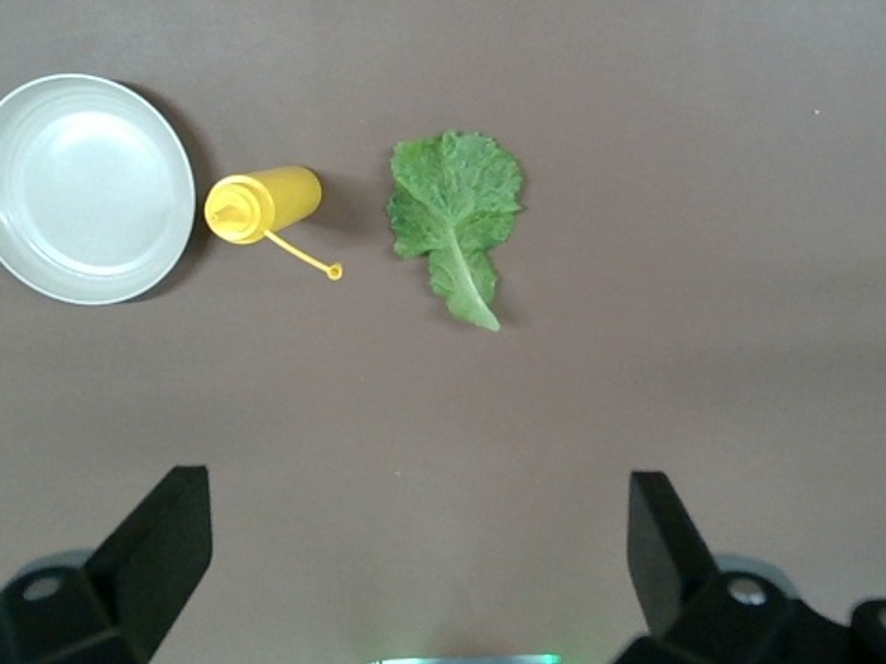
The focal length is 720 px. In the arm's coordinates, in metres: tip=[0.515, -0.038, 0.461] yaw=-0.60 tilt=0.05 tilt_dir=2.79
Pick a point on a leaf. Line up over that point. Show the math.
Leaf: at (454, 207)
Where the gripper would land: (482, 229)
Gap right in the image ≈ -0.022 m
Gap up in the image ≈ 0.020 m
Image right, in the arm's axes = (cos(yaw), sin(yaw)) = (cos(-0.60), sin(-0.60)) = (0.825, -0.565)
Image up, in the arm's axes = (-sin(yaw), cos(yaw)) = (0.565, 0.825)
Move = gap right × image right + gap up × image up = -0.022 × (0.825, -0.565) + 0.020 × (0.565, 0.825) = (-0.007, 0.029) m
Target = tip + move = (0.515, -0.038) + (-0.007, 0.029) = (0.508, -0.009) m
Distance to move = √((-0.007)² + 0.029²) = 0.030 m
Lined up before moving (within 0.02 m)? 0.030 ≥ 0.02, so no
